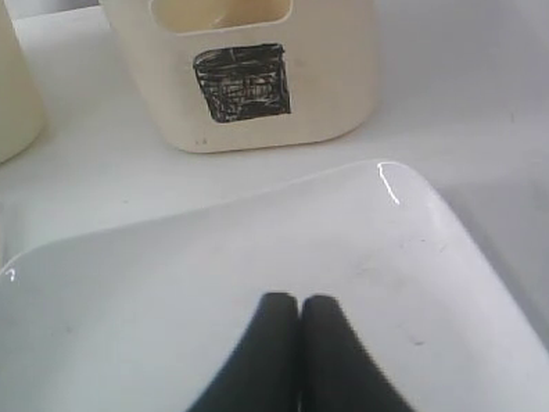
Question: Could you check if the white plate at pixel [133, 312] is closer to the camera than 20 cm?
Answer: No.

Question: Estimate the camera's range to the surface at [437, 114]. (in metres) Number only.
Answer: 0.460

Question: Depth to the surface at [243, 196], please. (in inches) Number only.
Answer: 16.0

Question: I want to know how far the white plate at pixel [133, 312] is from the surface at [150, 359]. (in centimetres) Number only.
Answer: 3.4

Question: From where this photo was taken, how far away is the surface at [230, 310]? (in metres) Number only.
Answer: 0.357

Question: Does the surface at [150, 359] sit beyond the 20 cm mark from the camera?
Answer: Yes.

